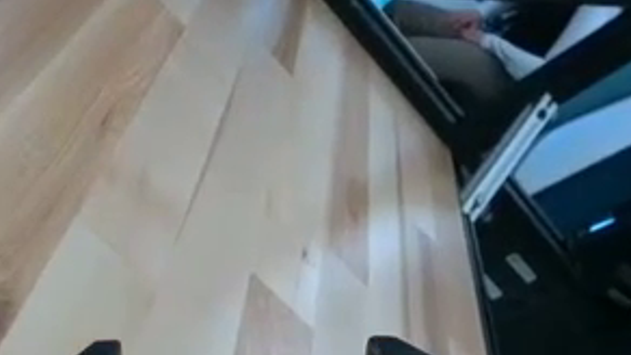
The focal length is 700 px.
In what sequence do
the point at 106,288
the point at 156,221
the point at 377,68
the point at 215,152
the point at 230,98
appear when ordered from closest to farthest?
1. the point at 106,288
2. the point at 156,221
3. the point at 215,152
4. the point at 230,98
5. the point at 377,68

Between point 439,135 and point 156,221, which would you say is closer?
point 156,221

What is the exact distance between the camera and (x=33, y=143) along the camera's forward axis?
9.96 inches

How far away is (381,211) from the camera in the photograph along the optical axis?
0.523 metres

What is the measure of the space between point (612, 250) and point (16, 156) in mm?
790

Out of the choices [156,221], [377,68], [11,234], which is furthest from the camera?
[377,68]

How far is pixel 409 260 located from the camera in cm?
51.1

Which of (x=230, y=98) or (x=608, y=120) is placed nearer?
(x=230, y=98)

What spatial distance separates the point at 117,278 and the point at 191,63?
180mm

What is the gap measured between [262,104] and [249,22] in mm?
91

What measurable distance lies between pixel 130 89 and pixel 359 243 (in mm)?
189

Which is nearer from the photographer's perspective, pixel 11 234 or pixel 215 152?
pixel 11 234

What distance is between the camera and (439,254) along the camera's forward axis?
1.888ft

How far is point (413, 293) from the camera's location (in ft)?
1.592

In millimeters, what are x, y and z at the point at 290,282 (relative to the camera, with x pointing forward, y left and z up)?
(357, 13, -53)

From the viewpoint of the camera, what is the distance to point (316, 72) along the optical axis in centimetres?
57.4

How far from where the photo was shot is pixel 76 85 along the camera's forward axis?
299 mm

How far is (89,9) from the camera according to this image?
34.3 centimetres

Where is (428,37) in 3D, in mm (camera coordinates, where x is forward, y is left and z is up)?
(828, -119, 151)

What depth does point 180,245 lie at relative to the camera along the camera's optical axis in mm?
296

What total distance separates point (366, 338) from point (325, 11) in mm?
392

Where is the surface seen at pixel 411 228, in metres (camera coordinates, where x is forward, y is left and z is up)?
(0.555, -0.070, -0.040)

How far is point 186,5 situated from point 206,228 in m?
0.180
